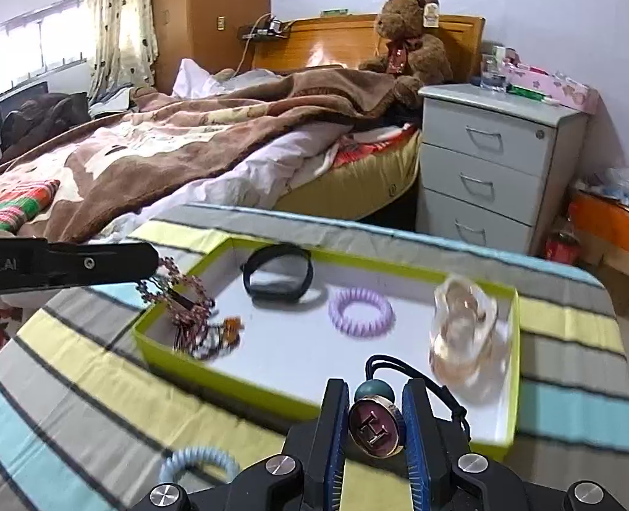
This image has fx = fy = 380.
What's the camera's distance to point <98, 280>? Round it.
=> ~6 in
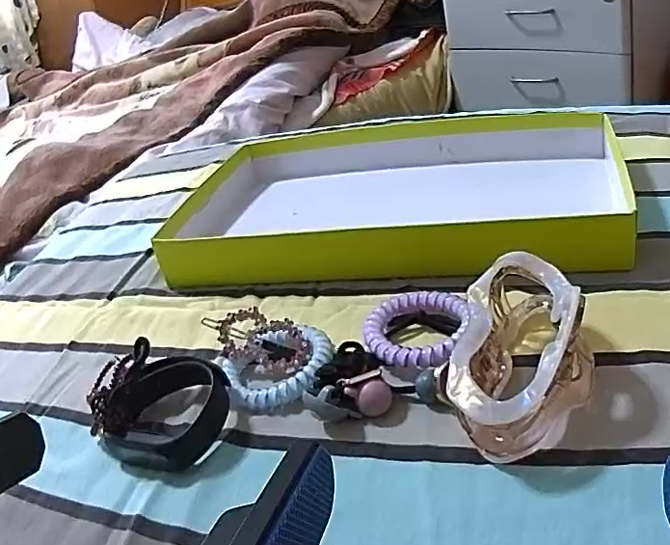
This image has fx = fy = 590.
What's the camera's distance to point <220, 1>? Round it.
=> ~84 in
